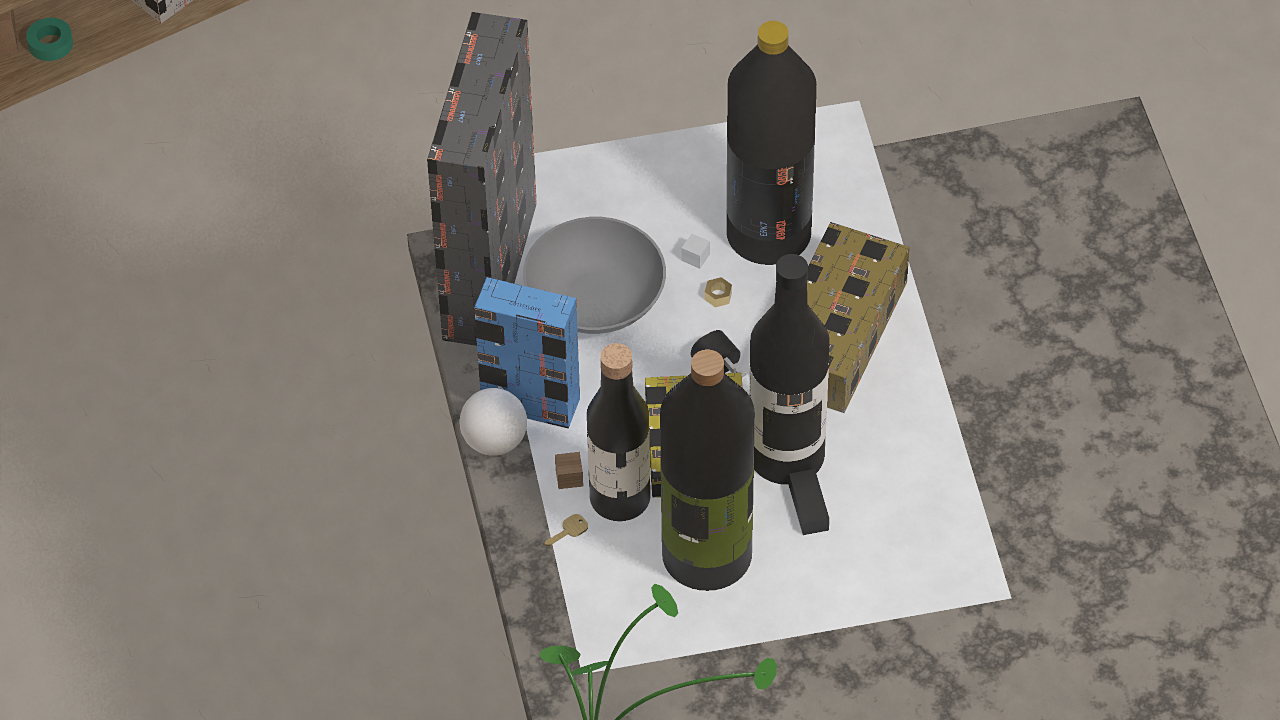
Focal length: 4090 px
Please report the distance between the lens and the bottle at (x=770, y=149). roughly 405 centimeters
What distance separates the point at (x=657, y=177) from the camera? roughly 427 centimeters
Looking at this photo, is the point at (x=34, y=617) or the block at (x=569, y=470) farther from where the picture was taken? the point at (x=34, y=617)
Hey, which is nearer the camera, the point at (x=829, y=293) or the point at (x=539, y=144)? the point at (x=829, y=293)
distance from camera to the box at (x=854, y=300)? roughly 409 centimeters
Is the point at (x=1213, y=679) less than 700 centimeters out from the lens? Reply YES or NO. YES
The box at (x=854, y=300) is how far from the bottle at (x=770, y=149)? roughly 18 centimeters
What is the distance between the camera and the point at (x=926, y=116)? roughly 527 centimeters
